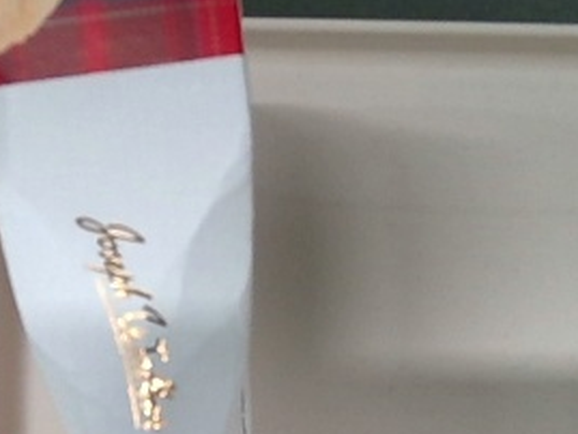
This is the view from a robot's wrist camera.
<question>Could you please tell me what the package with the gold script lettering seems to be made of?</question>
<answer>Thin cardboard or paper</answer>
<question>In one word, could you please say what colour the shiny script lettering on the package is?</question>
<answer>Gold</answer>
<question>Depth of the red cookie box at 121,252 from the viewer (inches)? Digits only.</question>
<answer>4.4</answer>
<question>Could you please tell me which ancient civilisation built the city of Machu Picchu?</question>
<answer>Machu Picchu was built by the Inca civilisation.</answer>
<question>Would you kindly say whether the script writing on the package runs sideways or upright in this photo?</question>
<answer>Sideways, running downwards</answer>
